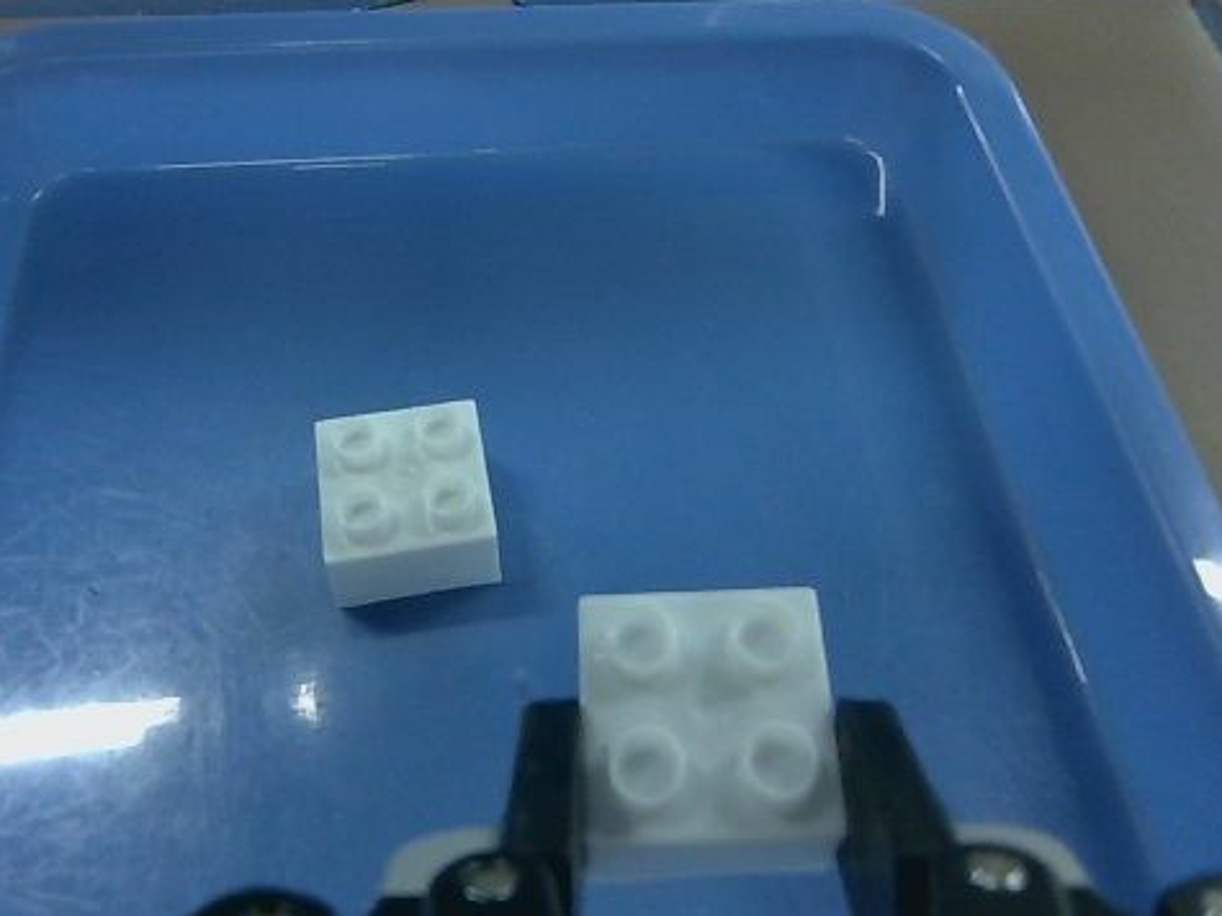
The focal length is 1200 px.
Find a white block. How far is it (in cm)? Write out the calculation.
Location: (708, 755)
Edge pixels: (702, 593), (717, 870)
Apparent size = √((717 - 702)² + (870 - 593)²) = 277 px
True size ≈ 3.4 cm
Distance from the camera = focal length · true size / apparent size = 1200 · 3.4 / 277 = 14.7 cm
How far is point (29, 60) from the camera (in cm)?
28.1
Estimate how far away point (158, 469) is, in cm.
25.1
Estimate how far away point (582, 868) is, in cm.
13.9
